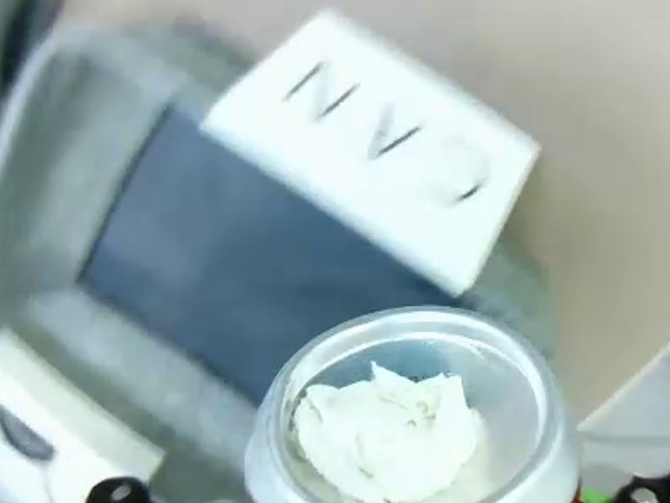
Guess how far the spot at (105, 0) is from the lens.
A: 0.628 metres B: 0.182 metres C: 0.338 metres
C: 0.338 metres
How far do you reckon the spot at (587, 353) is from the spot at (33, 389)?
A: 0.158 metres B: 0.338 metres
B: 0.338 metres
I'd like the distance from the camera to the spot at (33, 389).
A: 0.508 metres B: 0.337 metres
B: 0.337 metres
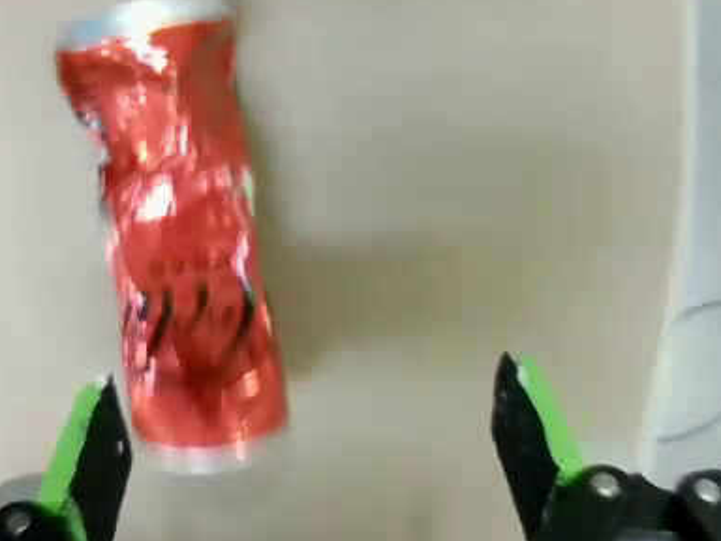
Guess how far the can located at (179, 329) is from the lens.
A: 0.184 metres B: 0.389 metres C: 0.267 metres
A: 0.184 metres
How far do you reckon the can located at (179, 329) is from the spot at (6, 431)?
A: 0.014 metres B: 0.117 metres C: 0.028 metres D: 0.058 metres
B: 0.117 metres
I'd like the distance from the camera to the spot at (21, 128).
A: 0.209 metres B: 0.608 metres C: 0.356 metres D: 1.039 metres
A: 0.209 metres
